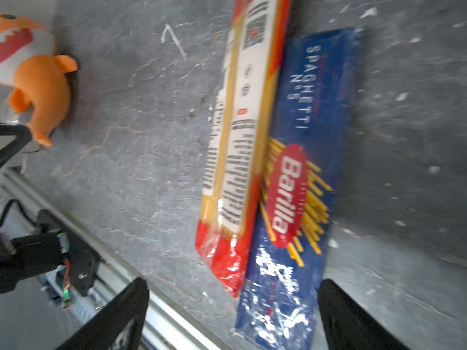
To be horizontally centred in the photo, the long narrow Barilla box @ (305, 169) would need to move left.
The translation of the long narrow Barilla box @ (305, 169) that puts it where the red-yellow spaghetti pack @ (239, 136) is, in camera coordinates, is 5.5 centimeters left, 2.8 centimeters up and 0.9 centimeters forward.
